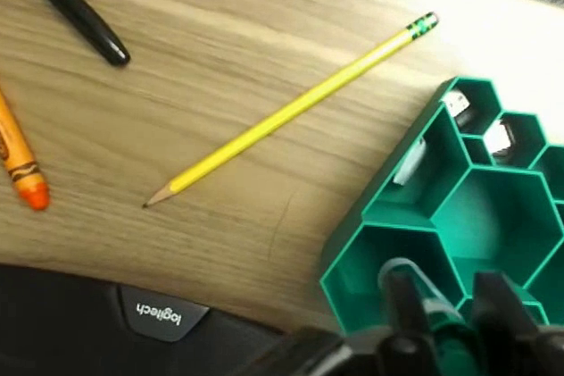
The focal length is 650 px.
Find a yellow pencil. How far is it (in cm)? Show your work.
Location: (429, 20)
Edges: (144, 206), (437, 16)
Span in pixels = √((437 − 144)² + (206 − 16)²) = 349 px
Actual span ≈ 18.6 cm
Depth = focal length × actual span ÷ span in pixels = 650 × 18.6 ÷ 349 = 34.6 cm
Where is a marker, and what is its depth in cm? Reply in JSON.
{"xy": [108, 49], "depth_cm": 33.6}
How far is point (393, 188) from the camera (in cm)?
33.8
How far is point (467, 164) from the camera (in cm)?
29.0
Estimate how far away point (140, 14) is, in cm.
34.5
